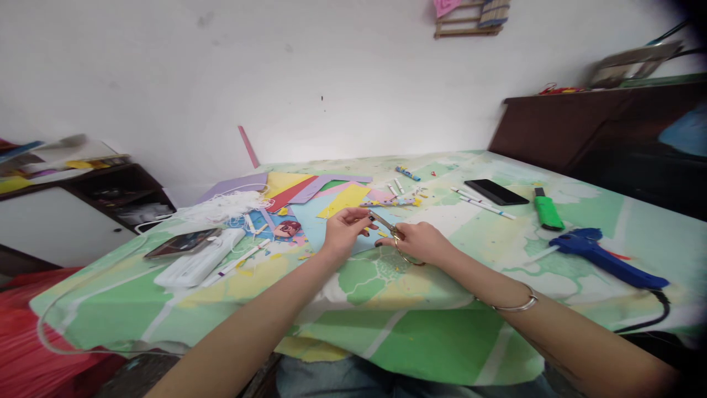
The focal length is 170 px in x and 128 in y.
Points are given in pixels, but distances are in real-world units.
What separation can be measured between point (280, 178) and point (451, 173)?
671 millimetres

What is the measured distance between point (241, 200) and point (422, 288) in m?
0.536

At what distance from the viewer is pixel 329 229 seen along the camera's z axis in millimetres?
290

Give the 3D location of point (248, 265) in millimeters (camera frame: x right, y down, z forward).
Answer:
(-202, 162, 325)

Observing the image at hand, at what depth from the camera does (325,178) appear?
0.682 metres

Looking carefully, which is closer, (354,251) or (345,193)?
(354,251)

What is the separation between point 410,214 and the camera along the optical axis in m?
0.430

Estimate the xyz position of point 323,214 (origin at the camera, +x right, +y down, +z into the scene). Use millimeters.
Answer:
(-82, 48, 445)

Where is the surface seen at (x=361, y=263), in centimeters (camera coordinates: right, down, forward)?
(0.9, 14.7, 30.6)

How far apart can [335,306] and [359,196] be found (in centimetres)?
35.1

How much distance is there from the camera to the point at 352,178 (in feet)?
2.158

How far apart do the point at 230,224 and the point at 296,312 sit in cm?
34.8

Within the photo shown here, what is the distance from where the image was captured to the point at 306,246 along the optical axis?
0.358 m

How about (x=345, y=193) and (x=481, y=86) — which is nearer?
(x=345, y=193)

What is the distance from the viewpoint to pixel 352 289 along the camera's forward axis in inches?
10.36

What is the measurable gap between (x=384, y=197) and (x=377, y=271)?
0.917 feet

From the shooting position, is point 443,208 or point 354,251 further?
point 443,208

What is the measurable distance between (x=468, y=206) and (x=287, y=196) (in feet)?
1.691

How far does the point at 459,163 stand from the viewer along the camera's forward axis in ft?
2.405

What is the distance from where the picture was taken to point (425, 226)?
0.948 feet

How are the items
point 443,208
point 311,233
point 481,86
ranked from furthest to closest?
1. point 481,86
2. point 443,208
3. point 311,233

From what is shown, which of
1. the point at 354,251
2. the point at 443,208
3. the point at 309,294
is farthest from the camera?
the point at 443,208

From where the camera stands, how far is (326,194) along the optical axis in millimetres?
551
